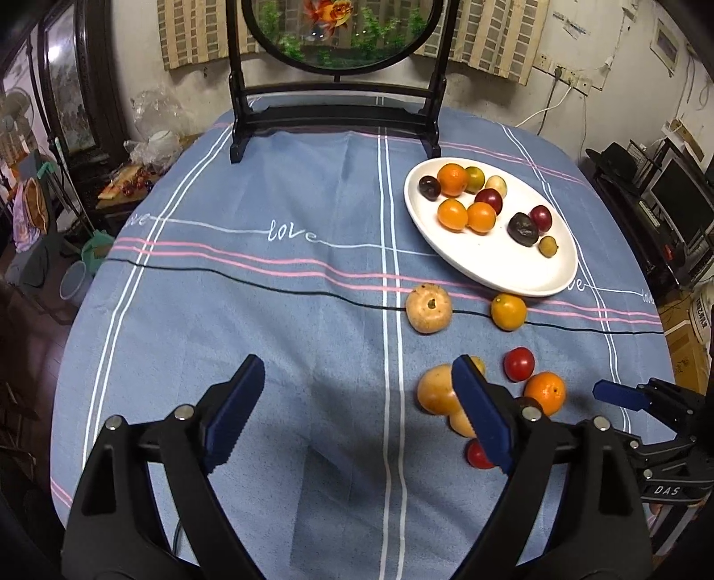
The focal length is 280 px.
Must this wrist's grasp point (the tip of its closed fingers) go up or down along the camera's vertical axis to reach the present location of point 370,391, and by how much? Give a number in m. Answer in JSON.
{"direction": "down", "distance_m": 0.057}

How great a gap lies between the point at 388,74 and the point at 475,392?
3.770 feet

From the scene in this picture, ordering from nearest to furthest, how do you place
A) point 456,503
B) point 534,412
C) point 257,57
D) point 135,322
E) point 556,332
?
1. point 534,412
2. point 456,503
3. point 135,322
4. point 556,332
5. point 257,57

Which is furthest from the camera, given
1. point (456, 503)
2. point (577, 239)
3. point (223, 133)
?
point (223, 133)

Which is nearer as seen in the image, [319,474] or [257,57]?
[319,474]

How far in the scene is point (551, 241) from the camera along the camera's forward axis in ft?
0.970

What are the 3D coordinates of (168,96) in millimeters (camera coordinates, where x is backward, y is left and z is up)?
(-812, 868, 857)

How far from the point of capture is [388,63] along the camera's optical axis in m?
0.334

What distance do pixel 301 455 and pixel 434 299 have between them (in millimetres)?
177

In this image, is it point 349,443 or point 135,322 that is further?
point 135,322

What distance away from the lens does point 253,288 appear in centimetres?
26.1

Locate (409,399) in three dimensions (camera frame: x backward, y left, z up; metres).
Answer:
(-0.217, -0.046, -0.100)

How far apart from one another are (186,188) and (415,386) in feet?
1.317

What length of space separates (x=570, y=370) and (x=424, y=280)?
0.672 feet

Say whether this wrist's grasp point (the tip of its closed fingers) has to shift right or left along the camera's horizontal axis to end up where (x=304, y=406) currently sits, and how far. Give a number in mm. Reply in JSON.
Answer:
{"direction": "left", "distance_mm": 42}

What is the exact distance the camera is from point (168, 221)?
0.974 ft

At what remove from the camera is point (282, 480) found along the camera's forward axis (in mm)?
168

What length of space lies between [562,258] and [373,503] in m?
0.363

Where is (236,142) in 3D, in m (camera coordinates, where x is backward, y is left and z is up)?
(-0.388, 0.202, 0.237)

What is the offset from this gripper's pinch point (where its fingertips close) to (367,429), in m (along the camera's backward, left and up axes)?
(-0.068, -0.009, -0.084)

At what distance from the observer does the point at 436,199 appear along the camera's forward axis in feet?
1.119

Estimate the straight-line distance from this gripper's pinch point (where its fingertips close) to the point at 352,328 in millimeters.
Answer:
118

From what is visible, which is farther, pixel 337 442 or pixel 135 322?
pixel 135 322

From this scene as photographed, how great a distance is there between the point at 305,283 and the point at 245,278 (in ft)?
0.211

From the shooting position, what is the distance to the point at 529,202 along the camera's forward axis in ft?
1.174

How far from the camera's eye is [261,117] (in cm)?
41.0

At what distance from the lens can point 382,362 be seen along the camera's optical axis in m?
0.234
